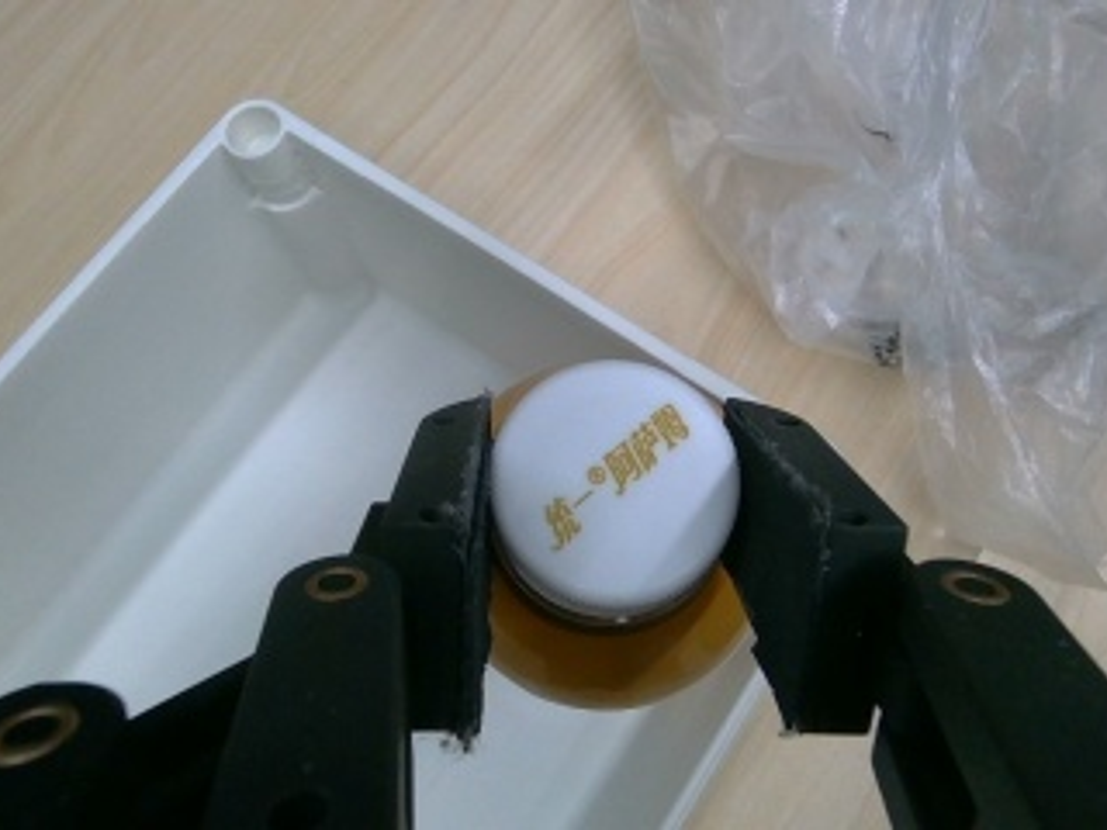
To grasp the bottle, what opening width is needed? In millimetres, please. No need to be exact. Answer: 27 millimeters
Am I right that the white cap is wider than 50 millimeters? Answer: no
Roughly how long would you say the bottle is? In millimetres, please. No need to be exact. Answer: 45 millimeters
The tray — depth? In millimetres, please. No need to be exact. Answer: 257 millimeters
